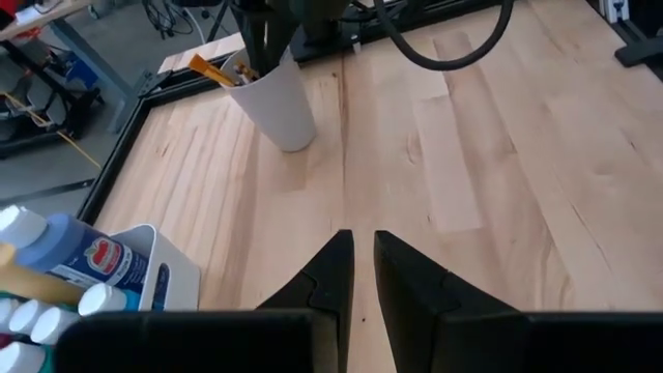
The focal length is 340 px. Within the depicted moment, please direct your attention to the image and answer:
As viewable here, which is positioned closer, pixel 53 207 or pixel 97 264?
pixel 97 264

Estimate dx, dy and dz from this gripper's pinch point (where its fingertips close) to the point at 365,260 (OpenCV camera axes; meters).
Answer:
(0.020, 0.050, 0.214)

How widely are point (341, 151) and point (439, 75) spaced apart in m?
0.169

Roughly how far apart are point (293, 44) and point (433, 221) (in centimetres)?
40.1

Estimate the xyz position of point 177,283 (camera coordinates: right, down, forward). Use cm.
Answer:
(-15.5, 9.3, 33.0)

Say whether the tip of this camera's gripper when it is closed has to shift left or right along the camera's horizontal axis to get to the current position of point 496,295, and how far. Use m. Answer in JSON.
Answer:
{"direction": "right", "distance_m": 0.122}

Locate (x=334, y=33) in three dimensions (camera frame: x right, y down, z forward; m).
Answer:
(0.000, -0.250, 0.536)

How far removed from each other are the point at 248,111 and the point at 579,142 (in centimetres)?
34.6

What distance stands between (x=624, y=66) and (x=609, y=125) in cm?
8.9

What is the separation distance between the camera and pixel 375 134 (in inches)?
16.34

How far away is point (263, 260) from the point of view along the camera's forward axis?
1.181ft

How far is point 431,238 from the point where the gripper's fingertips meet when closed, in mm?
222

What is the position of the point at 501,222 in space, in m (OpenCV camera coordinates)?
(0.152, 0.030, 0.303)

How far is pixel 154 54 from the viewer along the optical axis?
2.993 metres

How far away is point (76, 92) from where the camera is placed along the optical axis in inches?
102.13

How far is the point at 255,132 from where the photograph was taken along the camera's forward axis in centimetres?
49.5

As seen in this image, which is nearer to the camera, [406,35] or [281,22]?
[281,22]

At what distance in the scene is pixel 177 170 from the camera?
501mm

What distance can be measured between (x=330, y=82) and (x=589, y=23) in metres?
0.339

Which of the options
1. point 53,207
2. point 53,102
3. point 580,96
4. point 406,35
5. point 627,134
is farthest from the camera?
point 53,102

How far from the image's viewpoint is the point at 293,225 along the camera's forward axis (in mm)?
375

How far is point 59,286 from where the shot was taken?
0.978ft

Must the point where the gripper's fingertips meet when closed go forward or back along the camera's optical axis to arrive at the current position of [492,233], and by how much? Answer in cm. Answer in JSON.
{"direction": "forward", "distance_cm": 19.0}

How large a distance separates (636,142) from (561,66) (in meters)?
0.128

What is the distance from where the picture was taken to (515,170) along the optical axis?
1.076ft

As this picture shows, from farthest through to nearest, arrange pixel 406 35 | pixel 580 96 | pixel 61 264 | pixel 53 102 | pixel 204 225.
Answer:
1. pixel 53 102
2. pixel 406 35
3. pixel 204 225
4. pixel 580 96
5. pixel 61 264
